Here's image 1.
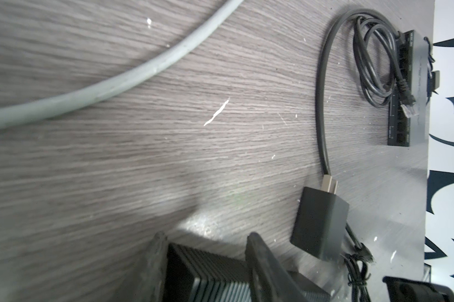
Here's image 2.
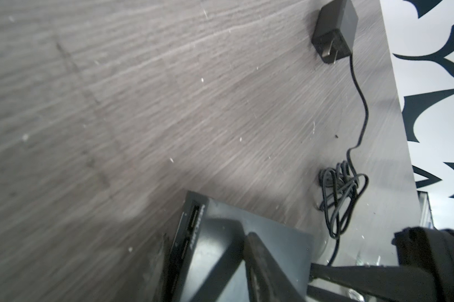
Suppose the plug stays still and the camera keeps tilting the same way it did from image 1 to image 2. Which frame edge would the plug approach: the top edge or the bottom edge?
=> the top edge
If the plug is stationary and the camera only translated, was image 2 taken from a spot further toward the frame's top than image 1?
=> no
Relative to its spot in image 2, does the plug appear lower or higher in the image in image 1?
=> lower
